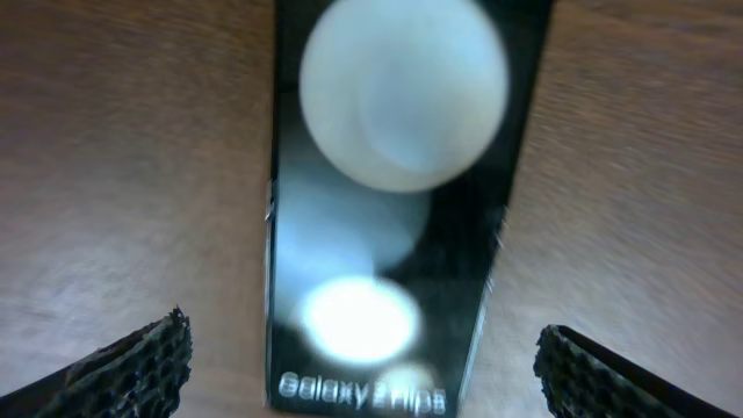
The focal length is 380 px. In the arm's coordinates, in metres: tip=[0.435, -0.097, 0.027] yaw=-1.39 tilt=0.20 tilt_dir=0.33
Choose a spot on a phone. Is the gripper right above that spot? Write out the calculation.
Phone: pixel (380, 256)
Spot straight below the gripper: (372, 284)
Gap right in the image ≈ 0.002 m
Gap up in the image ≈ 0.011 m
Image right, in the arm's axes = (cos(yaw), sin(yaw)) = (cos(-1.39), sin(-1.39)) = (0.180, -0.984)
Image up, in the arm's axes = (-sin(yaw), cos(yaw)) = (0.984, 0.180)
Move = gap right * image right + gap up * image up = 0.002 * (0.180, -0.984) + 0.011 * (0.984, 0.180) = (0.011, 0.000) m
Goal = tip + move = (0.435, -0.097) + (0.011, 0.000) = (0.446, -0.097) m
Length of the move = sqrt(0.011^2 + 0.000^2) = 0.011 m
Lined up (within 0.02 m)? 0.011 < 0.02, so yes
